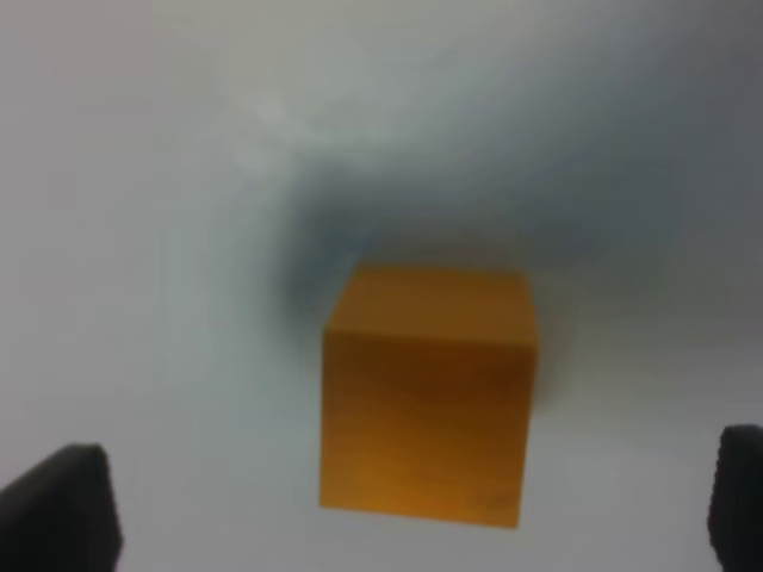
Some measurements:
the orange cube near column 429, row 395 width	4.0cm
